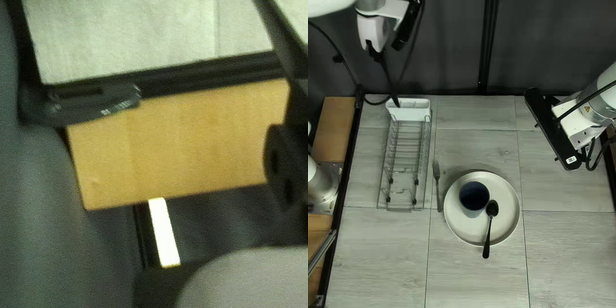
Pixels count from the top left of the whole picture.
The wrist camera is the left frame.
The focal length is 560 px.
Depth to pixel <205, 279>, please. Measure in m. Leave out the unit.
0.080

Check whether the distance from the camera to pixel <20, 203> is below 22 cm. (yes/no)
No.

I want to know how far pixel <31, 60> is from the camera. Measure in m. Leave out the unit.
0.483

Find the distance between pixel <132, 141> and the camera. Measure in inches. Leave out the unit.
21.7

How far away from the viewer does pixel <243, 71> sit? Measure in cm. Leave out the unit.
50.7

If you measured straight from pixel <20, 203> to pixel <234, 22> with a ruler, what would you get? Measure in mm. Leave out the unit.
240

